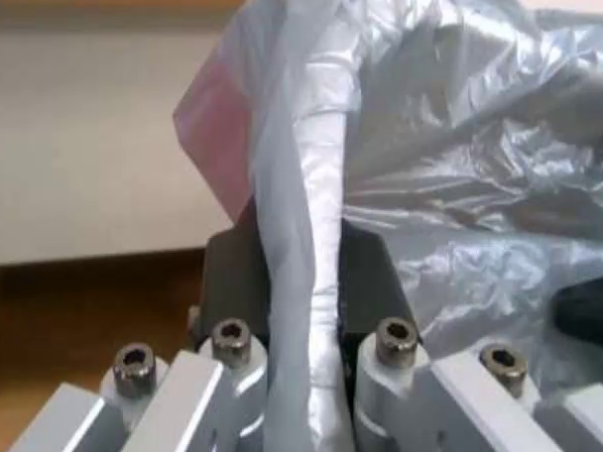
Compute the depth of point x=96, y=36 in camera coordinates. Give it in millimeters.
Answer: 253 millimeters, roughly.
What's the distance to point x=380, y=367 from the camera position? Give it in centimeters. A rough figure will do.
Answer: Roughly 9 centimeters from the viewpoint.
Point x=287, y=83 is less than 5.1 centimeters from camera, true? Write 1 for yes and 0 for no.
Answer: 0
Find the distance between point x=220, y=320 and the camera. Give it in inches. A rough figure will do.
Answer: Its depth is about 4 inches.
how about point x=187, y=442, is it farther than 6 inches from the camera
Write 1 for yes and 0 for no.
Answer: 0
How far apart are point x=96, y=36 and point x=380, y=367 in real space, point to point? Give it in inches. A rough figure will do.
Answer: About 9 inches, straight-line.
